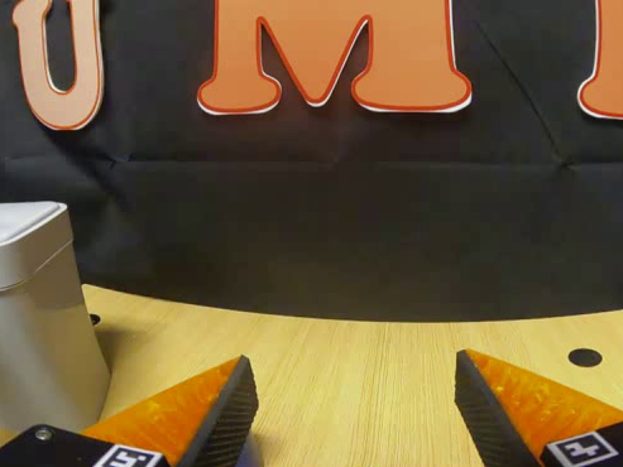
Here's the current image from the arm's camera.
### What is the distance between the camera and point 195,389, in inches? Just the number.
5.0

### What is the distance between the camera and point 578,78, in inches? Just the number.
16.6

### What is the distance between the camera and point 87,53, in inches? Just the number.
21.3

